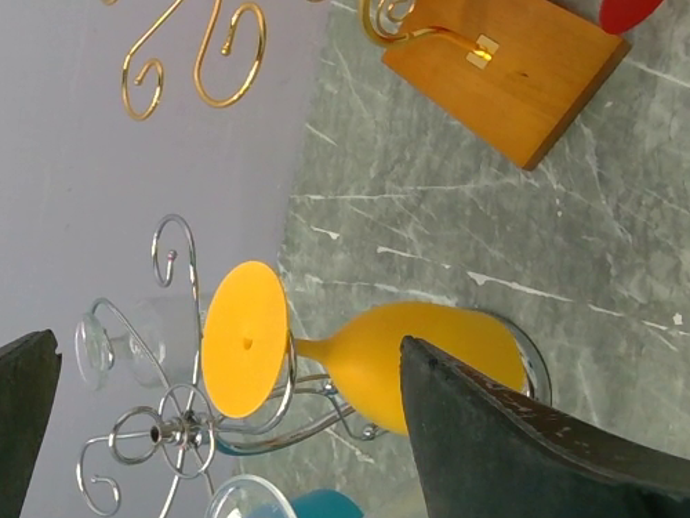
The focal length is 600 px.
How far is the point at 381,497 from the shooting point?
0.644 metres

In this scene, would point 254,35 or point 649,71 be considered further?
point 254,35

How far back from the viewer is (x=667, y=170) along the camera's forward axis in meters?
0.493

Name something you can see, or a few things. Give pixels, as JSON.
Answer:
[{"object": "silver wire rack", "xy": [186, 428]}]

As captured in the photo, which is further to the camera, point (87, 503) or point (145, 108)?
point (87, 503)

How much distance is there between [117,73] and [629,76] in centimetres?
46.3

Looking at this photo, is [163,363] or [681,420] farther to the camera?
[681,420]

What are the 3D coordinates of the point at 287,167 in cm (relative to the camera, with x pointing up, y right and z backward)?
(11.7, -7.5, -76.8)

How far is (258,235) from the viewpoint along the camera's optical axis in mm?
762

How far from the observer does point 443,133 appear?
0.628 meters

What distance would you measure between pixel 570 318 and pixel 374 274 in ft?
0.701

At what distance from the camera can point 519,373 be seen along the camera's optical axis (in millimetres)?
361

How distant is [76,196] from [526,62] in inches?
17.56

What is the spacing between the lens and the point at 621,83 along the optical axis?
51.9 cm

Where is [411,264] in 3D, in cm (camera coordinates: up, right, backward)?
(-0.6, 6.7, -64.1)

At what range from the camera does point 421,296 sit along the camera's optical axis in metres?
0.630

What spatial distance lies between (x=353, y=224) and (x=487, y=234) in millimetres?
166

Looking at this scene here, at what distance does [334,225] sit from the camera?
0.717 meters
